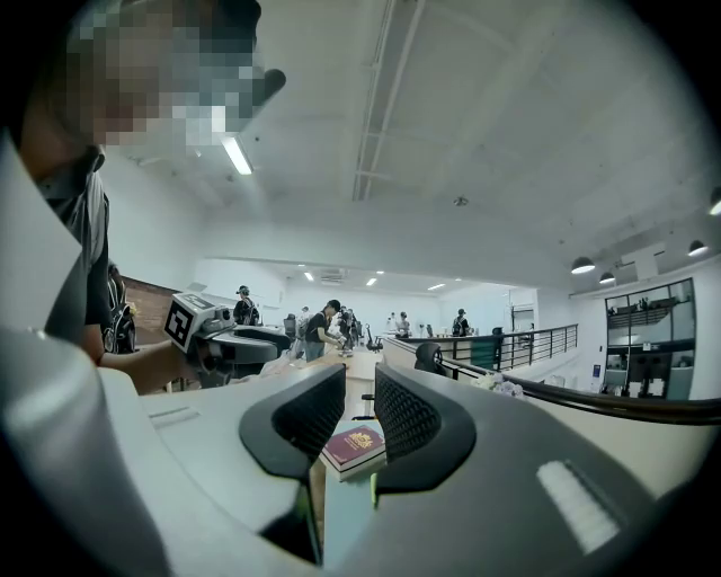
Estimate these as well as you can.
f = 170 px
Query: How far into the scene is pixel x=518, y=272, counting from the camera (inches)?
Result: 120
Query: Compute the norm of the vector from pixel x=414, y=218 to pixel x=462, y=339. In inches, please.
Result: 97
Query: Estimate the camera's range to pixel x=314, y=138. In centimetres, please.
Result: 175
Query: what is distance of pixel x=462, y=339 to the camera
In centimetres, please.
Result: 285
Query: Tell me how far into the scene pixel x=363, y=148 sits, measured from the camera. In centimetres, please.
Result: 186
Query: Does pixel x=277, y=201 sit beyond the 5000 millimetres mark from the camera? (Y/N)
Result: N.
